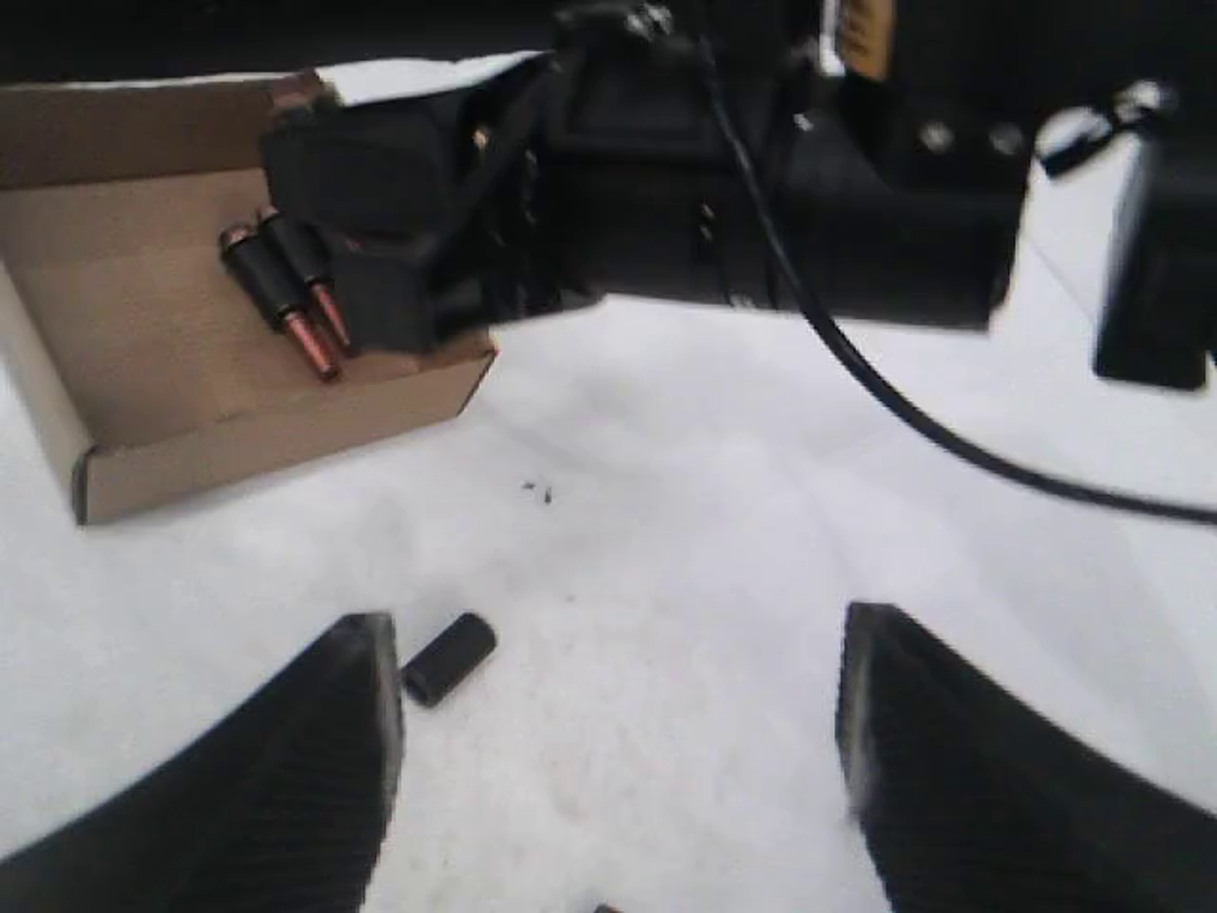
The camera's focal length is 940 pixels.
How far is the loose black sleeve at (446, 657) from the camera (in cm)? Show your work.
Actual size ≈ 1.7 cm
Edges: (431, 640), (464, 677)
Size in pixels = √((464 − 431)² + (677 − 640)²) = 50 px
Distance from the camera = focal length × actual size ÷ size in pixels = 940 × 1.7 ÷ 50 = 32.0 cm
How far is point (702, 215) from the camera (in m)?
0.217
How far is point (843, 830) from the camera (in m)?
0.375
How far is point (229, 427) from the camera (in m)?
0.302
